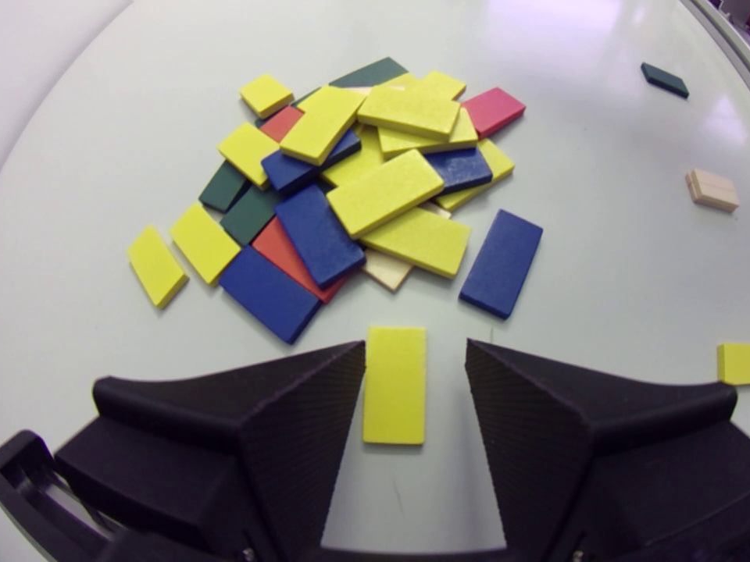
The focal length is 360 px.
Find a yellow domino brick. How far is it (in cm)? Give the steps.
Location: (394, 344)
Opposite edges: (364, 384), (425, 386)
Size in pixels = √((425 − 364)² + (386 − 384)²) = 61 px
Actual size ≈ 2.1 cm
Distance from the camera = focal length × actual size ÷ size in pixels = 360 × 2.1 ÷ 61 = 12.4 cm
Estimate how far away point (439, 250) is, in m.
0.134
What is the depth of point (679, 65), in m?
0.220
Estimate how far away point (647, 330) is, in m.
0.129
